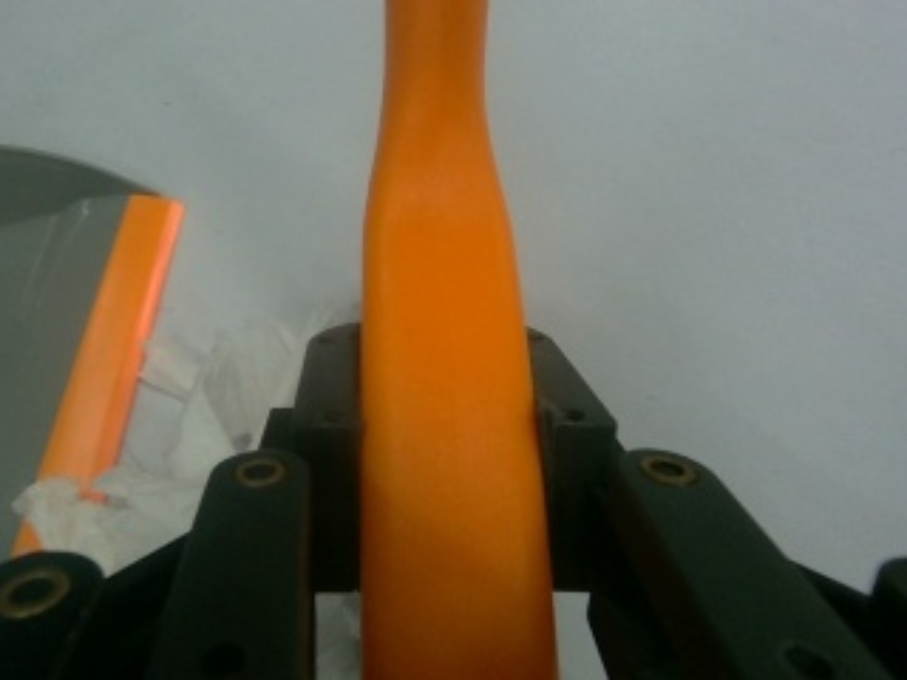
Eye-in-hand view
What is the longest dimension of the orange lip?
Options: 3.6in | 7.8in

3.6in

Give the depth of the orange lip relative to the camera.
Options: 14.0in | 28.3in | 57.3in | 6.9in

6.9in

